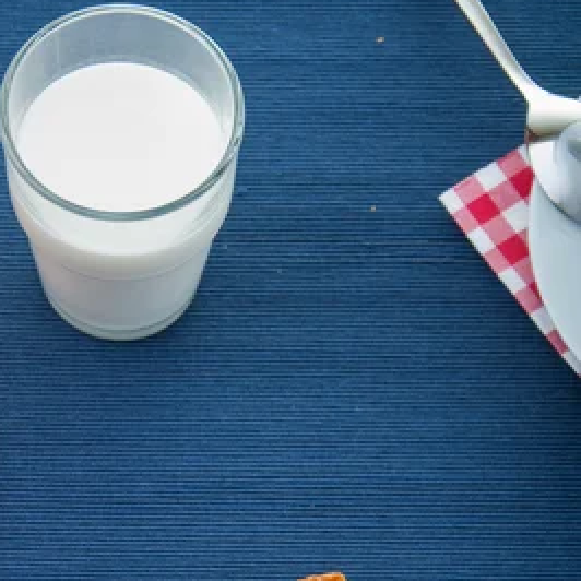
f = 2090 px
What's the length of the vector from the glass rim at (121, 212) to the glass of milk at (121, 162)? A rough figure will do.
1 in.

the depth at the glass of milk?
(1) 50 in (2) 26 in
(2) 26 in

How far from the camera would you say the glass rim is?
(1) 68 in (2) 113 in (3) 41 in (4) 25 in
(4) 25 in

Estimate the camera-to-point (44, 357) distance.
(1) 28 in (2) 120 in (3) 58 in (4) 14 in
(1) 28 in

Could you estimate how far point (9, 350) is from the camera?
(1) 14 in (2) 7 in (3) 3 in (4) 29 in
(4) 29 in

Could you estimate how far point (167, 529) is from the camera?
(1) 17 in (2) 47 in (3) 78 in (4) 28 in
(4) 28 in

